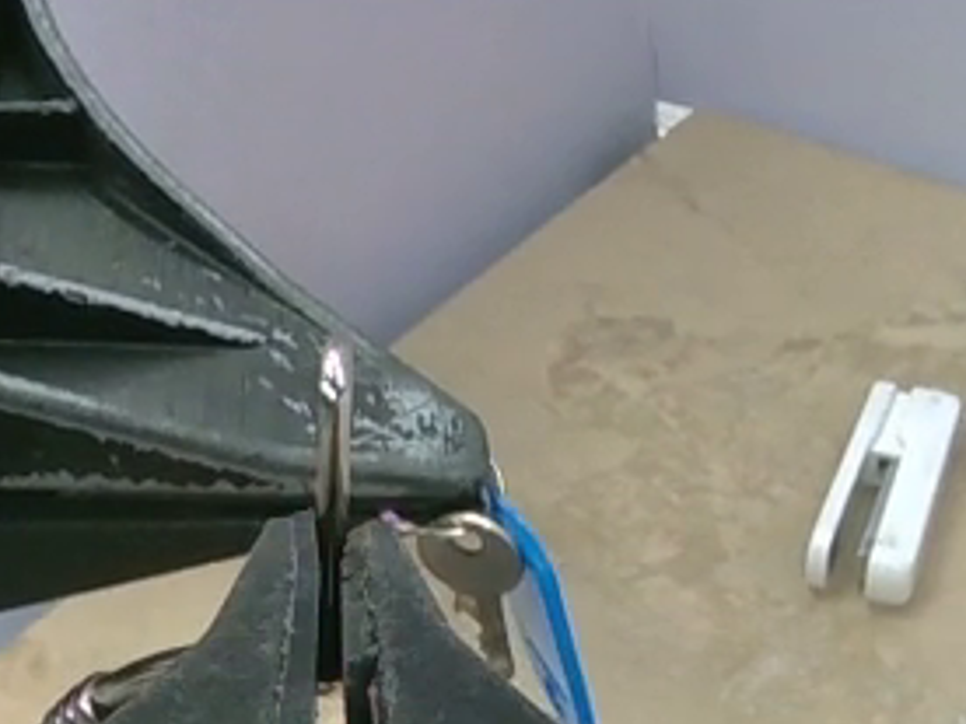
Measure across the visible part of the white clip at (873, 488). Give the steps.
Real size ~ 3.8 cm
Opposite edges: (834, 477), (932, 504)
Size in the image = sqrt((932 - 834)**2 + (504 - 477)**2) = 102 px
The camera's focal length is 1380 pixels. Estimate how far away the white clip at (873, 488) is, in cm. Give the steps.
Distance from the camera = focal length * real size / size in the image = 1380 * 3.8 / 102 = 51.4 cm
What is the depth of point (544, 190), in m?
0.805
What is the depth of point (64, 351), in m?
0.188
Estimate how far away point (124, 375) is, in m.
0.185
